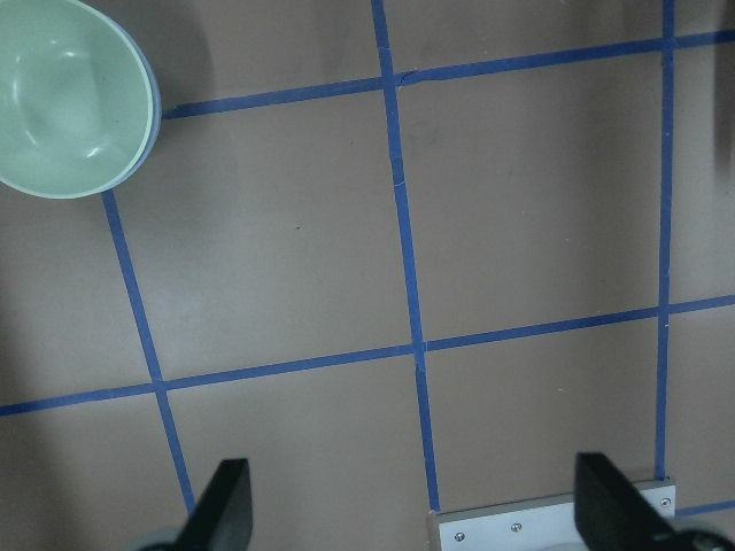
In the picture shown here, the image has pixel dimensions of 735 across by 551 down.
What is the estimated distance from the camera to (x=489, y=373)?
515mm

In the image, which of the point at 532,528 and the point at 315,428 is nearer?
the point at 315,428

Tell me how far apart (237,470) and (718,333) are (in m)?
0.533

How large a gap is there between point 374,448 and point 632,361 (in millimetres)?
266

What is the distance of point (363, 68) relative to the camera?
1.426 ft

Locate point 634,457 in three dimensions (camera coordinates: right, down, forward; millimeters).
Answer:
(274, 188, 551)

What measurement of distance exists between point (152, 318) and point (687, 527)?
0.600 metres

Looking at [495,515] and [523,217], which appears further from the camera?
[495,515]

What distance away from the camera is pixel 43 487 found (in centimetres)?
52.0

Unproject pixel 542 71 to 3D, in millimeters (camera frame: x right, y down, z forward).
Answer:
(143, -169, 442)

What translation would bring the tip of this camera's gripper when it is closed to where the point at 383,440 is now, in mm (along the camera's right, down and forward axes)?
(1, 105, 368)

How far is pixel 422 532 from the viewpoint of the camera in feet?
1.837

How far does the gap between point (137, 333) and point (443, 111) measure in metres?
0.334

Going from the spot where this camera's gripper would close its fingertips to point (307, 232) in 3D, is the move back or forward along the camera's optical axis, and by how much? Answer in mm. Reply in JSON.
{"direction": "forward", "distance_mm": 308}

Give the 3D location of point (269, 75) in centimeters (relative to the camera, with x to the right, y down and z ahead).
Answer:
(-8.1, -16.2, 43.2)

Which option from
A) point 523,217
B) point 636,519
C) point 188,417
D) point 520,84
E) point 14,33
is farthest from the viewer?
point 188,417

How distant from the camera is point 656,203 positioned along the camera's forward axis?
47.8 centimetres

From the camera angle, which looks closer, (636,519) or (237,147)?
(636,519)

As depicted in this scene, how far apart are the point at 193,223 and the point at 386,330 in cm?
19.6

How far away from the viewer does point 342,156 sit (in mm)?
452

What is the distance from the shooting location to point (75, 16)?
374mm

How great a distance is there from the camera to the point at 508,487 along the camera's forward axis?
55.1cm

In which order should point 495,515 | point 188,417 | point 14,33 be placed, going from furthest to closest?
point 495,515 → point 188,417 → point 14,33

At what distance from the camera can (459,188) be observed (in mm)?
464

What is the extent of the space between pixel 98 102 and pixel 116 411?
0.913ft

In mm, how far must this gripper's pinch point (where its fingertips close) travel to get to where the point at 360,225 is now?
326

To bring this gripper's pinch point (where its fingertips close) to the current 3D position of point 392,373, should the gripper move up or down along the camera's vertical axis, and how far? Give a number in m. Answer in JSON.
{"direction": "down", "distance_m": 0.036}
